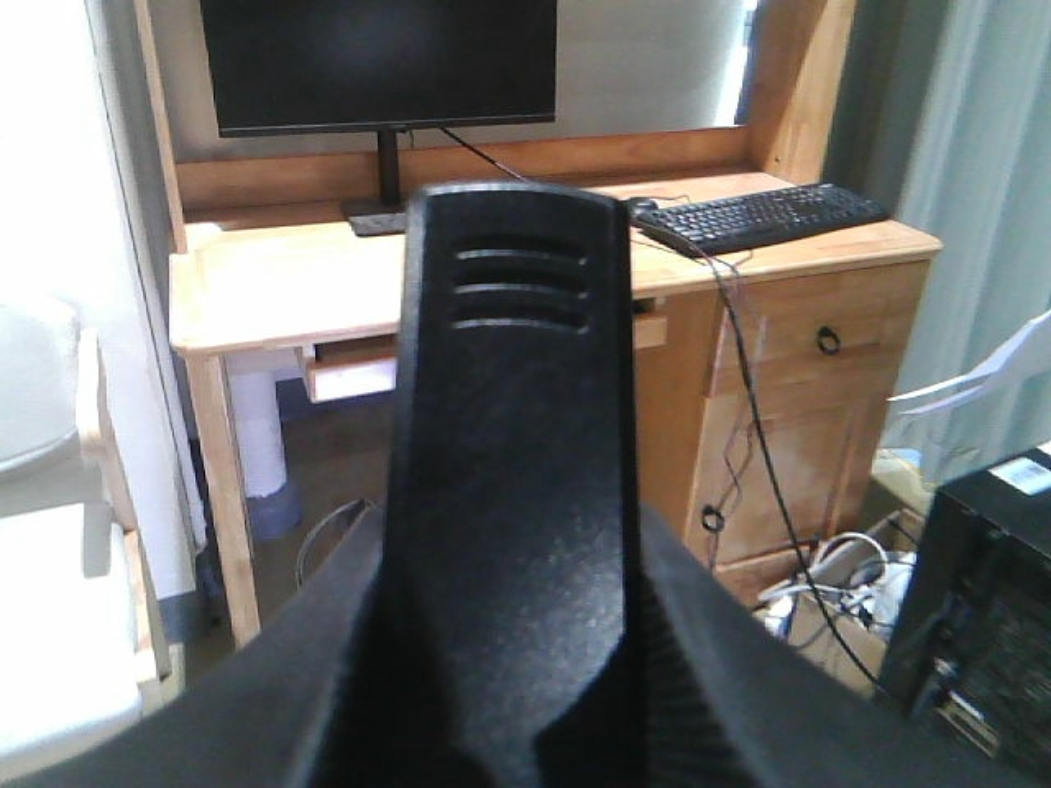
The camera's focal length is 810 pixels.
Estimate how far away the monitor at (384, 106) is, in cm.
123.5
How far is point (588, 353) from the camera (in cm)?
11.0
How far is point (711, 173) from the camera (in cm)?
165.4
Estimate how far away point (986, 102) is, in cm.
161.5
